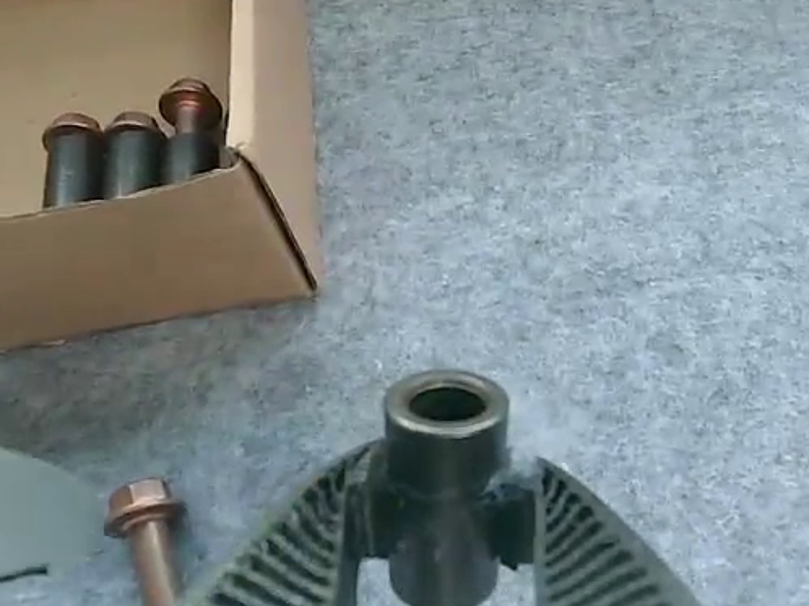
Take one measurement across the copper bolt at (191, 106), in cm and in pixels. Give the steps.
Actual size ~ 1.8 cm
Opposite edges: (191, 78), (191, 130)
Size in pixels = 130 - 78 = 52 px
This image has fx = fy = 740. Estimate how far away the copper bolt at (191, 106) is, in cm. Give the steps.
Distance = focal length * actual size / size in pixels = 740 * 1.8 / 52 = 25.6 cm
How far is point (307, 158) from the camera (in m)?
0.246
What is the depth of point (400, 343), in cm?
22.2
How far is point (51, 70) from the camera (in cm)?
29.3
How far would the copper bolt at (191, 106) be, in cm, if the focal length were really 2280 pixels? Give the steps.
Distance = focal length * actual size / size in pixels = 2280 * 1.8 / 52 = 78.9 cm
